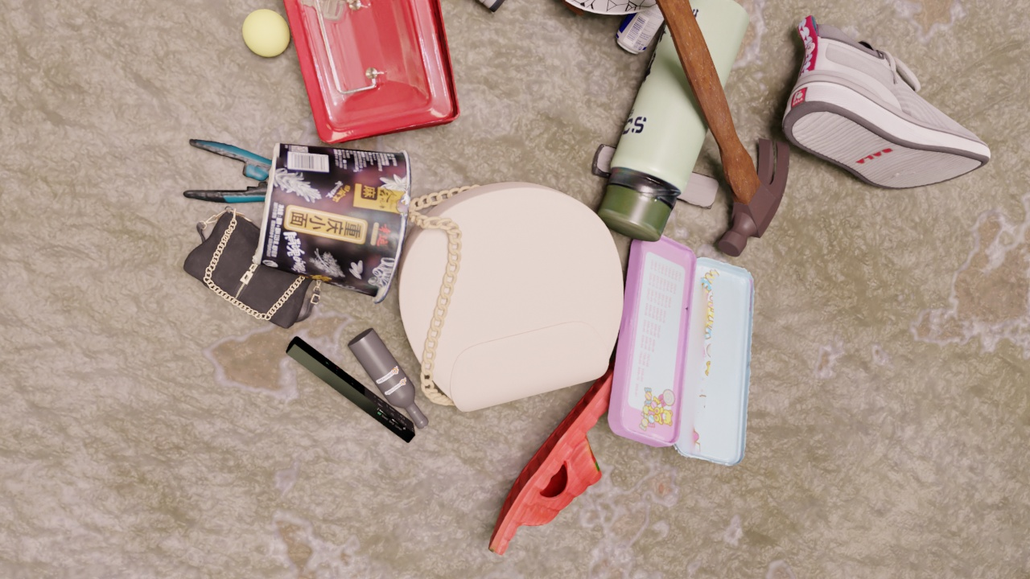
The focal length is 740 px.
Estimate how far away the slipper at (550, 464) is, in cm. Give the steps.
Opposite edges: (608, 404), (488, 549)
Real size parallel to the image plane ≈ 19.0 cm
Size in the image = √((608 − 488)² + (549 − 404)²) = 188 px
Depth = focal length × real size ÷ size in the image = 740 × 19.0 ÷ 188 = 74.8 cm
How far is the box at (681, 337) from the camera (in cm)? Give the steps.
Opposite edges: (683, 244), (659, 446)
Real size parallel to the image plane ≈ 20.3 cm
Size in the image = √((683 − 659)² + (446 − 244)²) = 203 px
Depth = focal length × real size ÷ size in the image = 740 × 20.3 ÷ 203 = 74.0 cm
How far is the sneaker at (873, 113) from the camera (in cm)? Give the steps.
Opposite edges: (801, 63), (989, 160)
Real size parallel to the image plane ≈ 21.8 cm
Size in the image = √((989 − 801)² + (160 − 63)²) = 212 px
Depth = focal length × real size ÷ size in the image = 740 × 21.8 ÷ 212 = 76.1 cm
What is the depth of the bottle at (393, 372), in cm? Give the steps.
Opposite edges: (358, 334), (424, 427)
Real size parallel to the image plane ≈ 11.3 cm
Size in the image = √((424 − 358)² + (427 − 334)²) = 114 px
Depth = focal length × real size ÷ size in the image = 740 × 11.3 ÷ 114 = 73.4 cm
